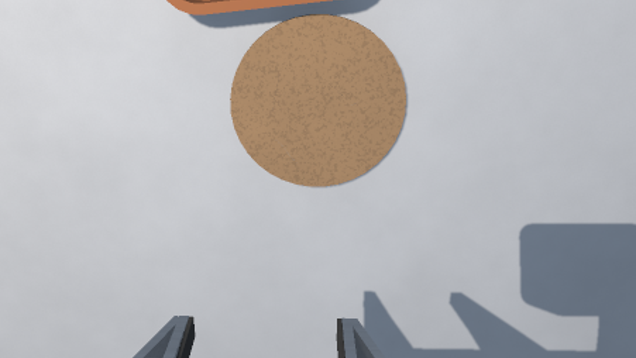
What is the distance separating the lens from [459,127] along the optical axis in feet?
1.009

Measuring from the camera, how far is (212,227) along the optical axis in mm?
326

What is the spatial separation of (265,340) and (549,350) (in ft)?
0.622

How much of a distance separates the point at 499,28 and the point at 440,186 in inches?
3.63

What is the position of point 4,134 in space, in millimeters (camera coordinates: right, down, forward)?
(-178, -25, 300)

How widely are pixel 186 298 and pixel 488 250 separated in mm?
192

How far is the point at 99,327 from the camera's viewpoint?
13.85 inches

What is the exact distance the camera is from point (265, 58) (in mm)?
285

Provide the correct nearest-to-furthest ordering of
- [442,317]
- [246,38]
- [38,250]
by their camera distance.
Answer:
[246,38] < [38,250] < [442,317]

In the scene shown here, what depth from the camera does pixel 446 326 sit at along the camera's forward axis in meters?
0.359

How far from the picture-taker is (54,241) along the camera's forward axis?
32.7 centimetres

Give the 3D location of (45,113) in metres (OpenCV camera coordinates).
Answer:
(-0.152, -0.037, 0.296)

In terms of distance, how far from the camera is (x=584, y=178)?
0.322 m

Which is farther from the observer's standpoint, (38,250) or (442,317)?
(442,317)

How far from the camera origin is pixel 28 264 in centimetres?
33.2

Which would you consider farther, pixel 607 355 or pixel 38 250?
pixel 607 355

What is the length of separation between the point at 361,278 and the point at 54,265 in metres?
0.194
